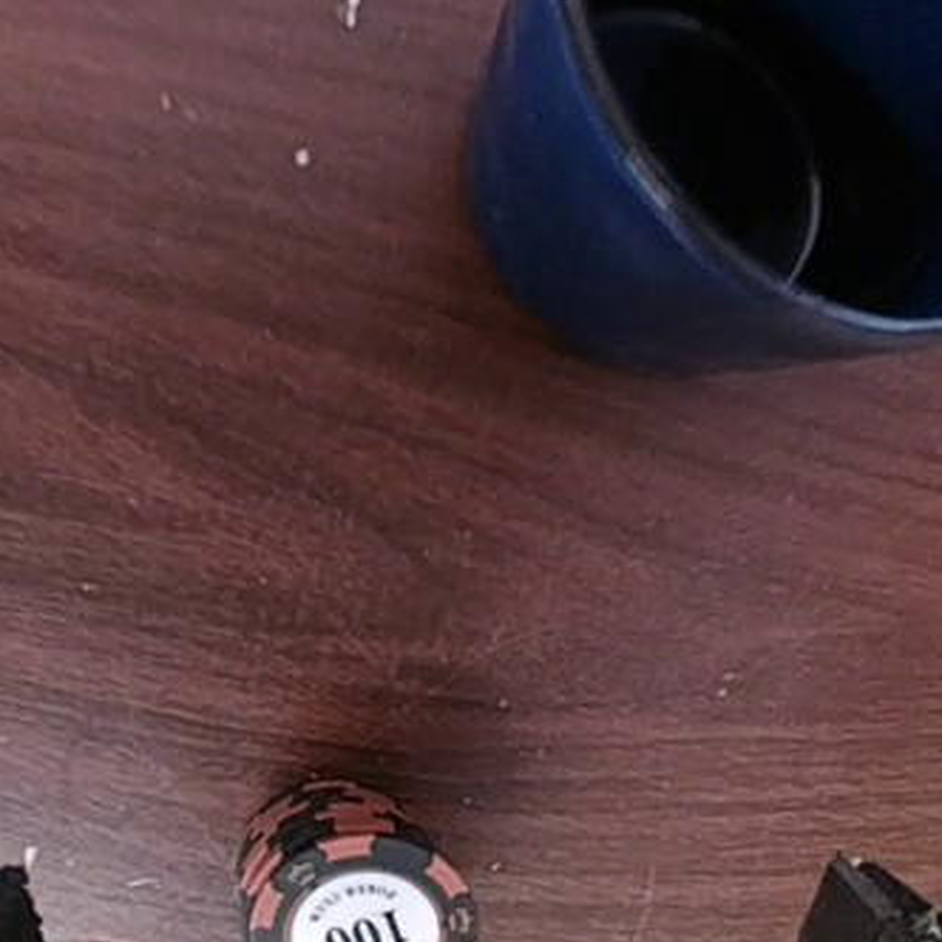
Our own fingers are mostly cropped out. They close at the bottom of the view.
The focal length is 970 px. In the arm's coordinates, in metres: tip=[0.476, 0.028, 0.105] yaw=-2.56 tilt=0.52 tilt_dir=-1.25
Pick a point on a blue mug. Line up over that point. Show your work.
Blue mug: at (793, 66)
Spot straight below the gripper: (367, 745)
Offset right in the picture ≈ 0.088 m
Offset up in the picture ≈ 0.135 m
Picture right, in the arm's axes = (cos(yaw), sin(yaw)) = (cos(-2.56), sin(-2.56)) = (-0.836, -0.549)
Picture up, in the arm's axes = (-sin(yaw), cos(yaw)) = (0.549, -0.836)
Move = offset right × picture right + offset up × picture up = 0.088 × (-0.836, -0.549) + 0.135 × (0.549, -0.836) = (0.001, -0.161) m
Goal = tip + move = (0.476, 0.028) + (0.001, -0.161) = (0.477, -0.133) m
Length of the move = √(0.001² + (-0.161)²) = 0.161 m
Lined up to begin with (within 0.02 m)? 0.161 ≥ 0.02, so no
